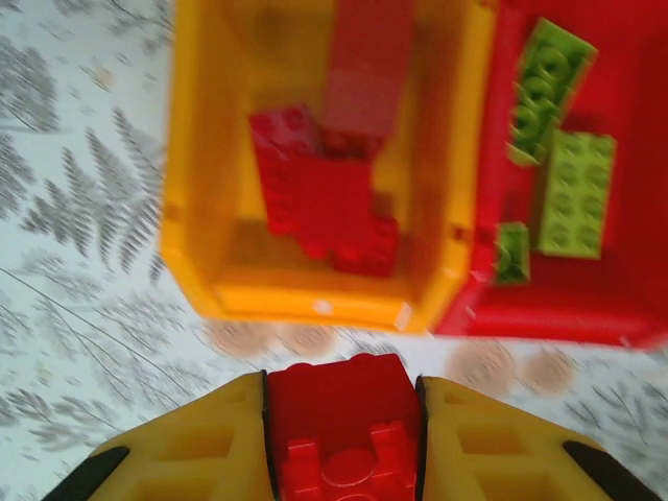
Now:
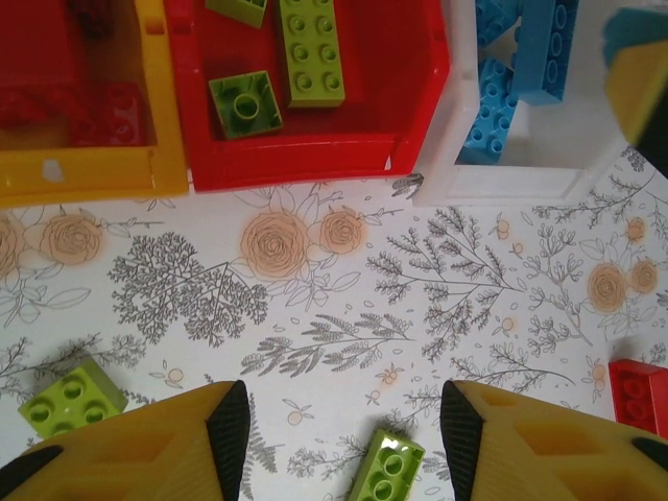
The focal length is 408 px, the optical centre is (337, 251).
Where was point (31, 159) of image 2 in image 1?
[311, 299]
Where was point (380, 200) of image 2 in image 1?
[596, 349]
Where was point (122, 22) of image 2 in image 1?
[392, 147]
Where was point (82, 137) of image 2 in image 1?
[345, 267]
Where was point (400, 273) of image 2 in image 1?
[596, 424]
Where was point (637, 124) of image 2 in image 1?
out of view
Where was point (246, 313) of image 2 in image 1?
hidden
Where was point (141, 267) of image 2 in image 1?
hidden
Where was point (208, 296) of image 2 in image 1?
hidden
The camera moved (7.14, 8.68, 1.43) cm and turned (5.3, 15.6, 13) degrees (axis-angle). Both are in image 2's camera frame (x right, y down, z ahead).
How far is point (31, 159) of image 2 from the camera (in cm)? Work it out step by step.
Same point in image 1: (311, 299)
Lens distortion: small
With the camera's turn undone = (311, 299) rotated by (-5.3, -15.6, -13) degrees = (211, 359)
Parallax in y = 359 - 159 = 200 px
Pixels from centre = 359 - 251 = 108 px
Depth = (focal length * move down - pixels from centre * move ahead) / parallax = (408 * 8.68 - 108 * 1.43) / 200 = (3541.44 - 154.44) / 200 = 3387 / 200 = 16.9 cm
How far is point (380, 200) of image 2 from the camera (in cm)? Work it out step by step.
Same point in image 1: (596, 349)
Lens distortion: small
With the camera's turn undone = (596, 349) rotated by (-5.3, -15.6, -13) degrees = (481, 332)
Parallax in y = 332 - 200 = 132 px
Pixels from centre = 332 - 251 = 81 px
Depth = (focal length * move down - pixels from centre * move ahead) / parallax = (408 * 8.68 - 81 * 1.43) / 132 = (3541.44 - 115.83) / 132 = 3425.61 / 132 = 26.0 cm
